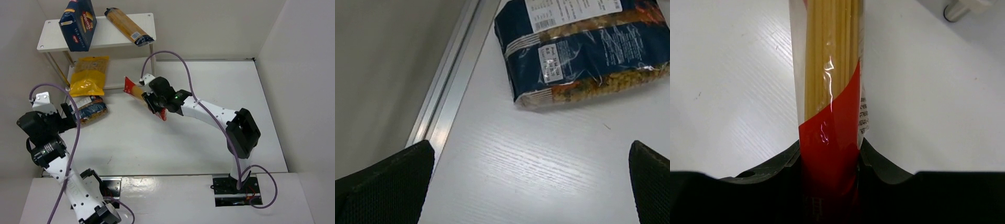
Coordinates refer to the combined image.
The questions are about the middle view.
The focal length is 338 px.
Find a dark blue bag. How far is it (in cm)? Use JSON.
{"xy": [589, 44], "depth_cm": 35.4}
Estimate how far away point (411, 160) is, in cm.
12.7
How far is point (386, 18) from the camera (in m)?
0.400
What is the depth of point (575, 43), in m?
0.354
